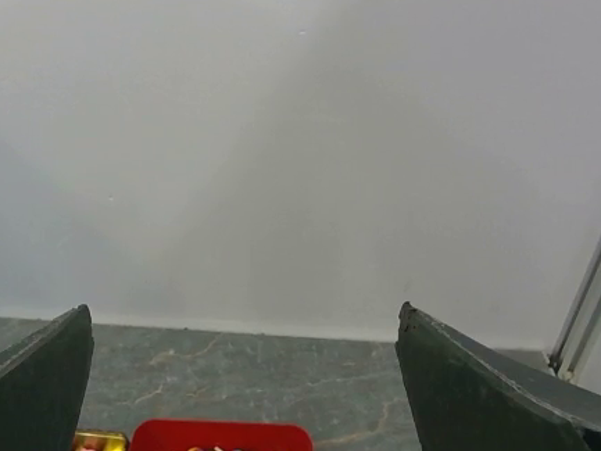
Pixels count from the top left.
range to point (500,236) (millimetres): 651
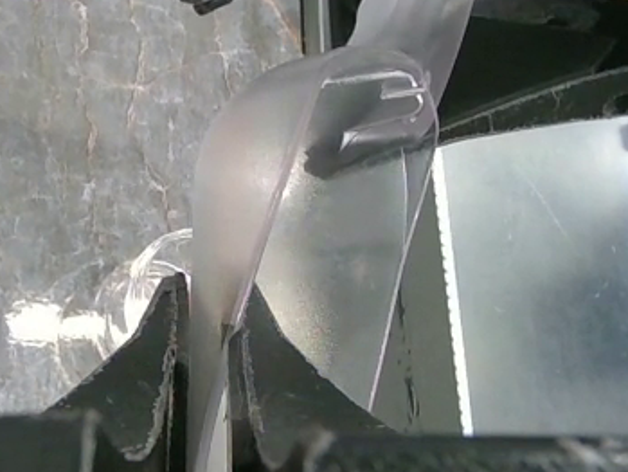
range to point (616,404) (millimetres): 683
